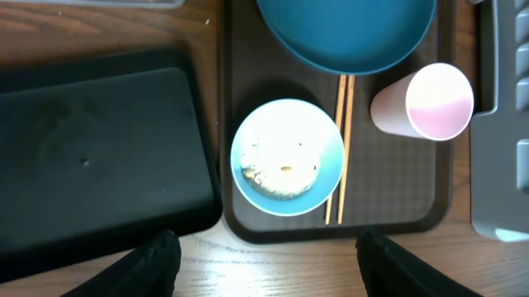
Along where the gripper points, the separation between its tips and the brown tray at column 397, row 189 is 22.3 cm.
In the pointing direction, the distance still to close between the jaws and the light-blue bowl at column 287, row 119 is 21.0 cm.
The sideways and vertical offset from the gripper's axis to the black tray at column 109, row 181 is 17.1 cm left and 8.7 cm down.
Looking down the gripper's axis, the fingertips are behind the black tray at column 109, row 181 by 17.5 cm.
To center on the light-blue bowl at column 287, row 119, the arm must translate right.
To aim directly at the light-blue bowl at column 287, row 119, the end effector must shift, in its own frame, down.
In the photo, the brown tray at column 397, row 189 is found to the right of the gripper.
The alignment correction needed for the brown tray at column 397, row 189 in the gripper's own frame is 17.4 cm right and 13.1 cm down.
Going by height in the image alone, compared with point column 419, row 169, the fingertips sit lower.
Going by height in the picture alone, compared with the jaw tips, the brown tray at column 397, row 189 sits higher.
